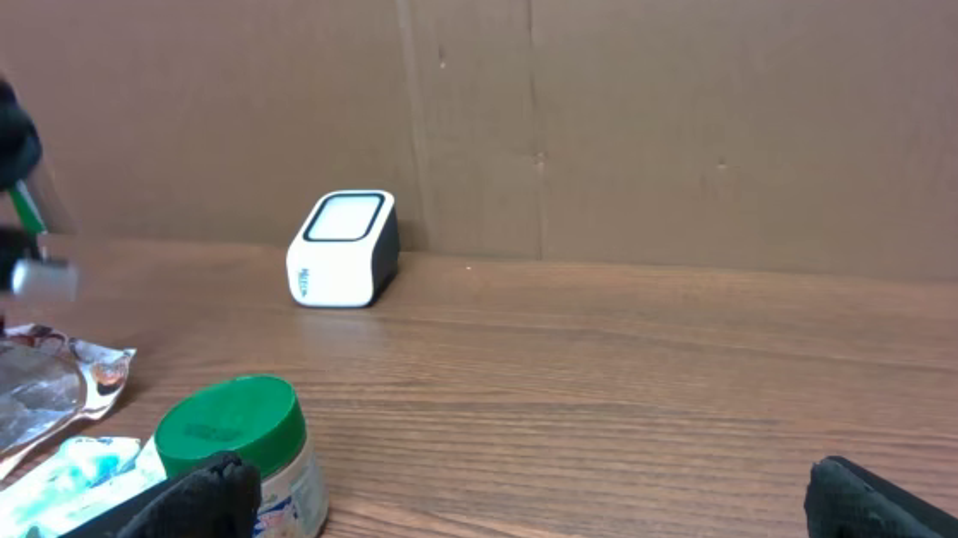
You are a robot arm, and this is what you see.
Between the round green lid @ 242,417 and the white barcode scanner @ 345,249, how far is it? 28.9 centimeters
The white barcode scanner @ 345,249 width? 10.9 centimeters
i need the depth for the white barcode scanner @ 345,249 54.6 centimeters
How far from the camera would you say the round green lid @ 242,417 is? 27.7 centimeters
